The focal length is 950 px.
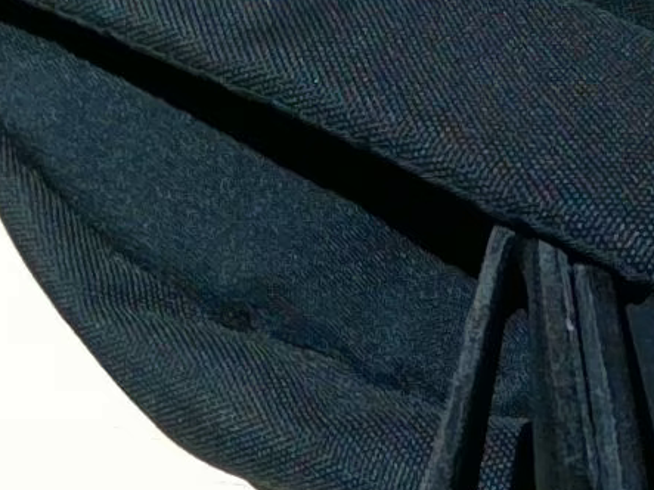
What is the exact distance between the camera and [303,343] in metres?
0.152

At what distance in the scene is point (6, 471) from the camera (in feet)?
0.744

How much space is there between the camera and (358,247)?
0.152 metres

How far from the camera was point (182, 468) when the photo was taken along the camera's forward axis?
221mm

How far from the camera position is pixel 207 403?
153 millimetres

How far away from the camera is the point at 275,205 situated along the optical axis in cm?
15.6

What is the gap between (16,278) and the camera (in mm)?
260

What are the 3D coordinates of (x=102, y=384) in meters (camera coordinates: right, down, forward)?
(-0.052, 0.033, 0.238)

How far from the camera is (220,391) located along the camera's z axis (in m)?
0.152

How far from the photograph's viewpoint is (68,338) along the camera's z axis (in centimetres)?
24.7

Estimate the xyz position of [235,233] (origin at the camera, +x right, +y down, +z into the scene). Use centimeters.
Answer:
(-1.4, -0.2, 15.5)

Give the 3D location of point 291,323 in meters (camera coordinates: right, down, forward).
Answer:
(-0.005, 0.012, 0.152)
